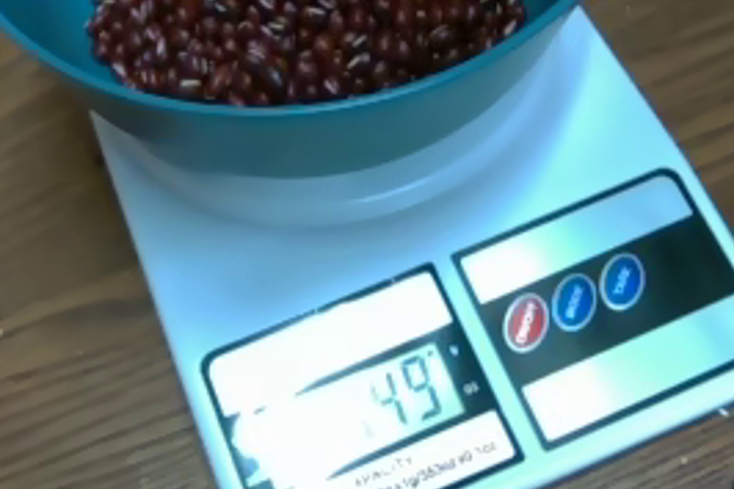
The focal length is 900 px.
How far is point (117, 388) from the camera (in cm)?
25.5
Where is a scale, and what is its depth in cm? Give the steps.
Location: (638, 150)
Opposite edges: (177, 364), (699, 182)
Size in pixels = sqrt((699 - 177)**2 + (364 - 182)**2) = 553 px
Physical size ~ 15.0 cm
Distance = focal length * physical size / size in pixels = 900 * 15.0 / 553 = 24.4 cm
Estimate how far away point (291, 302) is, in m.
0.24
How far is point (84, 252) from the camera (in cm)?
27.5
